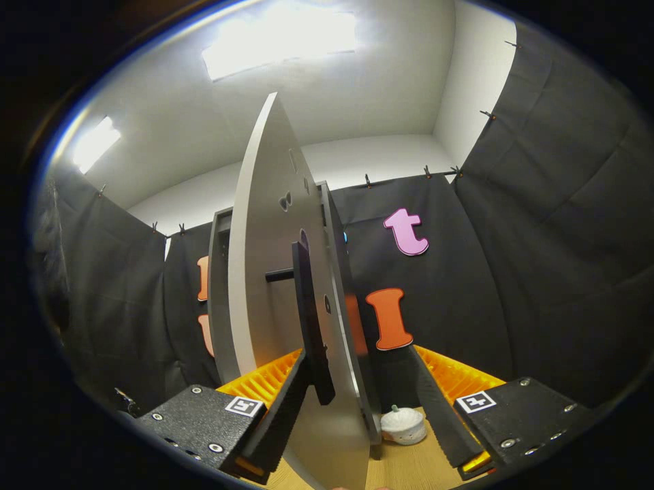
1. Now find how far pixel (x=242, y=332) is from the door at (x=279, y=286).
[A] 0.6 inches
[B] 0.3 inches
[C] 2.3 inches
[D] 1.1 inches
[C] 2.3 inches
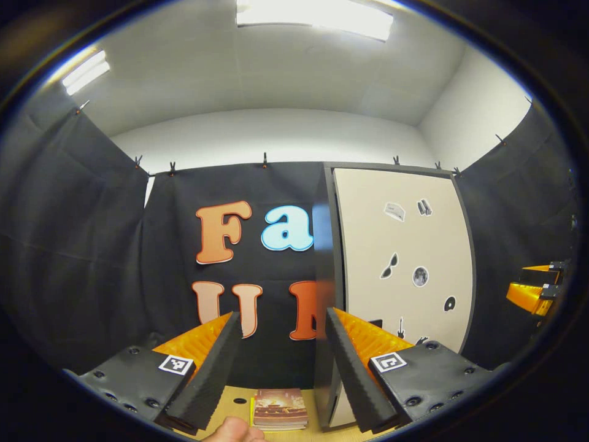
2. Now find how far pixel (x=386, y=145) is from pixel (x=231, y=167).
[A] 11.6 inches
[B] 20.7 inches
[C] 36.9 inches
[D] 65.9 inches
[D] 65.9 inches
